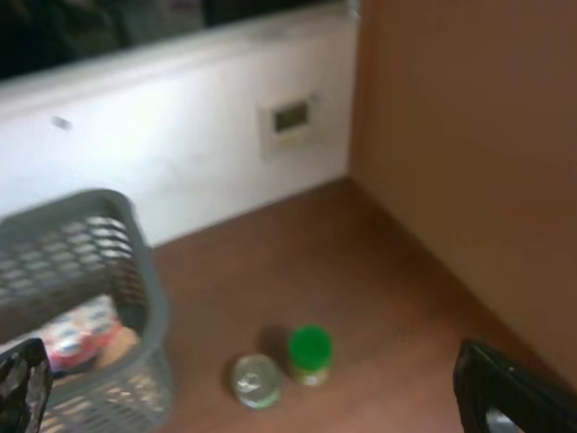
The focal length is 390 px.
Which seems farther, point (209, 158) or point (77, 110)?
point (209, 158)

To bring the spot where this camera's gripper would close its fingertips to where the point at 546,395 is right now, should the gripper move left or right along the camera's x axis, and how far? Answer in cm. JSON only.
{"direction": "right", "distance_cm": 5.2}

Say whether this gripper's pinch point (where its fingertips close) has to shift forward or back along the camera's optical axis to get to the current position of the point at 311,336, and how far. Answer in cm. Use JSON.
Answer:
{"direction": "forward", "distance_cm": 50.8}

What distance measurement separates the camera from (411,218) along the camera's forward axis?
840 mm

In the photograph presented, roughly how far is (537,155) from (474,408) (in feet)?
1.821

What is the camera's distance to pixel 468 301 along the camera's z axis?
74.6cm

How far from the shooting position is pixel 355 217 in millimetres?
901

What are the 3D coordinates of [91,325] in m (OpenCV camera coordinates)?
(-0.313, 0.173, 0.595)

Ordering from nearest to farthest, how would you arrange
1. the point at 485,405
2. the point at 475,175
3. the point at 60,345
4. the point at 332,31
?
the point at 485,405 < the point at 60,345 < the point at 475,175 < the point at 332,31

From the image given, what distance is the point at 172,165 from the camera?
72.9 centimetres

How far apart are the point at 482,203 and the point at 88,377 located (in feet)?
2.003

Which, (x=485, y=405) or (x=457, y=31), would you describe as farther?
(x=457, y=31)

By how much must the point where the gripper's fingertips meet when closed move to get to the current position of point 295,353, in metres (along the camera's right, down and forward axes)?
(0.017, 0.170, 0.493)

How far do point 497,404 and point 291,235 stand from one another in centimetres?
78.6

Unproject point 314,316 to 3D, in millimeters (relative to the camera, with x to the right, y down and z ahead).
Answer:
(46, 184, 721)

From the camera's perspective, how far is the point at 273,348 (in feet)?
2.218

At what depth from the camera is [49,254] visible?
0.568m

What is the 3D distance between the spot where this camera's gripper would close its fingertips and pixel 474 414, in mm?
49

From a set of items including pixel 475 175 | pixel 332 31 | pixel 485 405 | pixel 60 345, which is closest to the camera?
pixel 485 405

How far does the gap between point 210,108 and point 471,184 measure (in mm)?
461

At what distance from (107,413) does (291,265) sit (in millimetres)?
442

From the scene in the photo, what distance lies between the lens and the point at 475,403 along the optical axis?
0.084m

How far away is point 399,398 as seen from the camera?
2.037ft

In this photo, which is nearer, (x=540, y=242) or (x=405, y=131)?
(x=540, y=242)

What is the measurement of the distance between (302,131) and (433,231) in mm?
332

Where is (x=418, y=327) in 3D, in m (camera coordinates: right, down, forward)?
(0.227, 0.196, 0.707)

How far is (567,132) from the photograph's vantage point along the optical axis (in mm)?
497
